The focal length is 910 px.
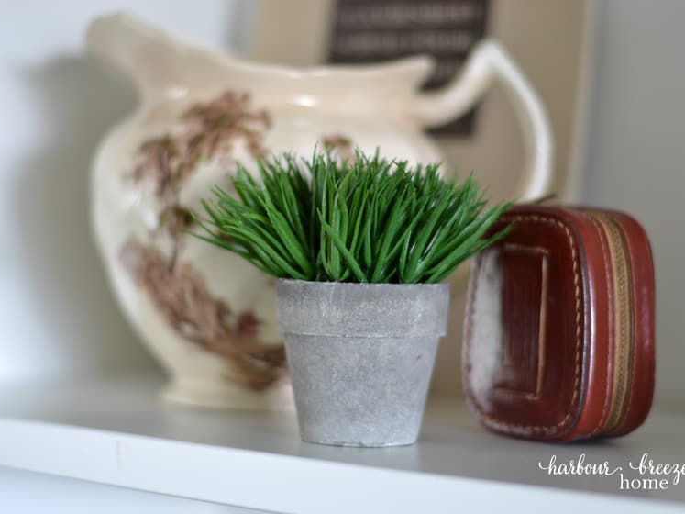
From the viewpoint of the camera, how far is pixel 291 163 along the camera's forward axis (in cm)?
48

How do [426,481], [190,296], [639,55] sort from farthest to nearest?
[639,55]
[190,296]
[426,481]

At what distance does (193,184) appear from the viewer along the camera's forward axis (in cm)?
51

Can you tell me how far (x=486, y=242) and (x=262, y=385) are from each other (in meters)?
0.18

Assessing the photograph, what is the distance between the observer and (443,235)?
1.34 feet

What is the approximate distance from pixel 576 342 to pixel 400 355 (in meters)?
0.08

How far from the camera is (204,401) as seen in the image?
0.55 metres

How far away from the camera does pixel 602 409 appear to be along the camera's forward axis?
42 centimetres

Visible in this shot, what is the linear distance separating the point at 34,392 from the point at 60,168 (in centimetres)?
17

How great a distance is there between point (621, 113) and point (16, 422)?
43cm

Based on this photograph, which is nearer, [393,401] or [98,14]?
[393,401]

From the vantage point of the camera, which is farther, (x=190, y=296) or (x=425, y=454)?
(x=190, y=296)

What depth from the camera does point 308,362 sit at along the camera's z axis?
0.42 metres

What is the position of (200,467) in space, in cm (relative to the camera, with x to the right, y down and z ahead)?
(-6, 9, 40)

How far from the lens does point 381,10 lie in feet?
2.31

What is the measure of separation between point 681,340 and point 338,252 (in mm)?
301

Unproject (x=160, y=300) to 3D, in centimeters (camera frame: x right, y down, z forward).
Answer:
(-11, 3, 53)

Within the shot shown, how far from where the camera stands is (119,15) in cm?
56

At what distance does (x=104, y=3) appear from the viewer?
67cm

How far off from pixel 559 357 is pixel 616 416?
4cm

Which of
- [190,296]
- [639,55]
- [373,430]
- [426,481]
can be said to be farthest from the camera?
[639,55]

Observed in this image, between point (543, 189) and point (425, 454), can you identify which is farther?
point (543, 189)

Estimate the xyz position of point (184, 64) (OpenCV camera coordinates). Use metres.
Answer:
(-0.09, -0.11, 0.55)
